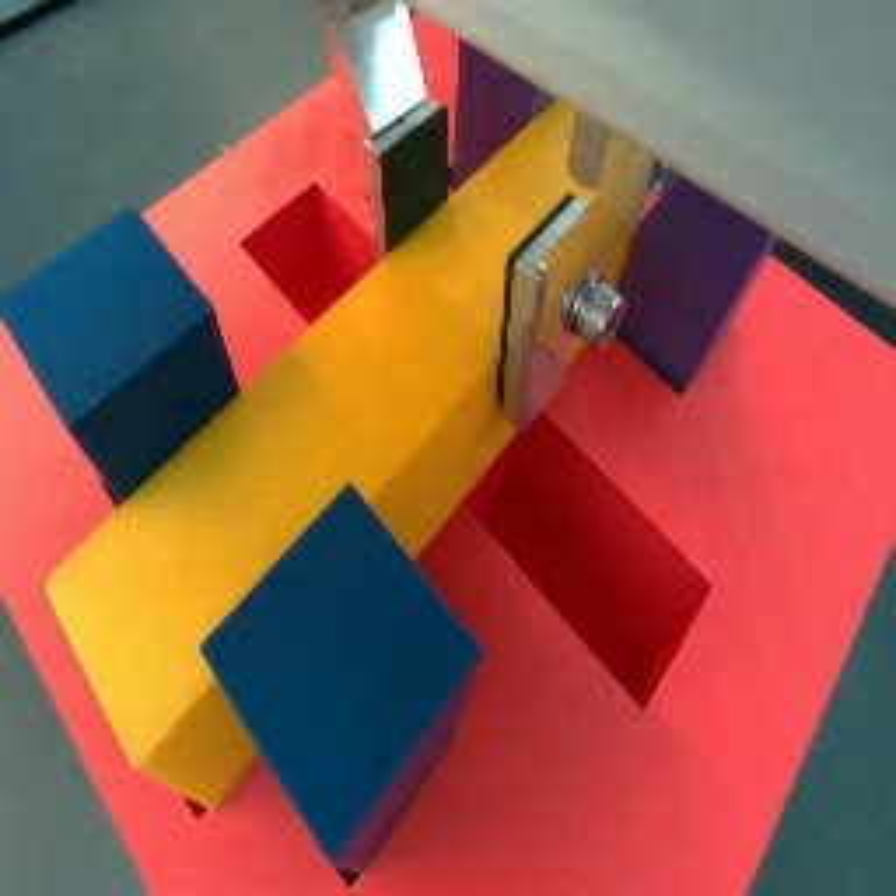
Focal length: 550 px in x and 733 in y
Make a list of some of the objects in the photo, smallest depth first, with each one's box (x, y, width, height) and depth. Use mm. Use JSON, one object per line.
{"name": "blue block", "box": [203, 486, 277, 386], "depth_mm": 81}
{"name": "blue block", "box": [0, 210, 238, 290], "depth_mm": 99}
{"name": "purple block", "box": [620, 182, 154, 210], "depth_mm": 143}
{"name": "red board", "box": [0, 84, 896, 812], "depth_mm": 158}
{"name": "purple block", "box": [452, 42, 98, 144], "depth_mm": 167}

